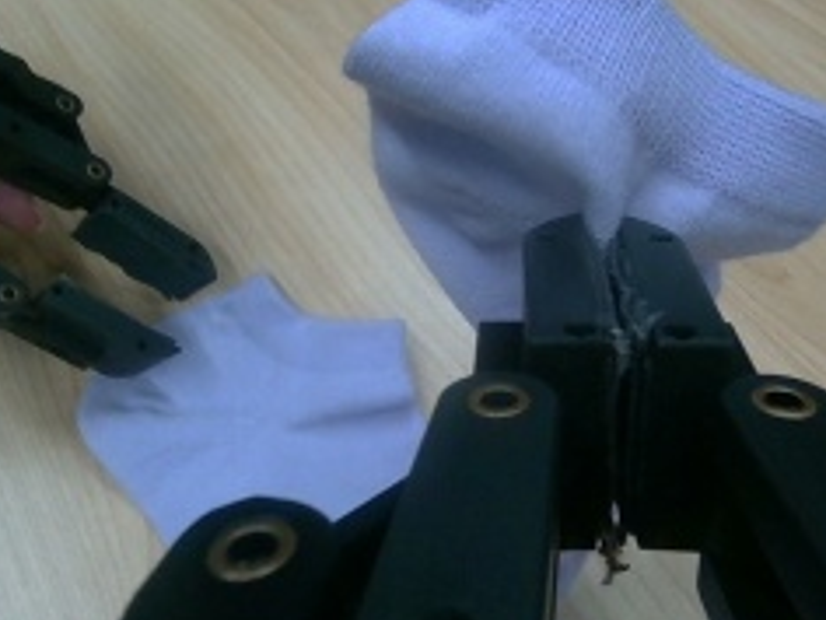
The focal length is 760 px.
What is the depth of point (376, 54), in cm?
9.7
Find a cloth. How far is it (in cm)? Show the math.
Location: (278, 415)
Endpoints: (117, 482), (405, 346)
Size in pixels = √((405 − 117)² + (482 − 346)²) = 318 px
True size ≈ 9.1 cm
Depth = focal length × true size / size in pixels = 760 × 9.1 / 318 = 21.7 cm
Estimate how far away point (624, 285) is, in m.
0.091
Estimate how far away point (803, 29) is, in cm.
38.1
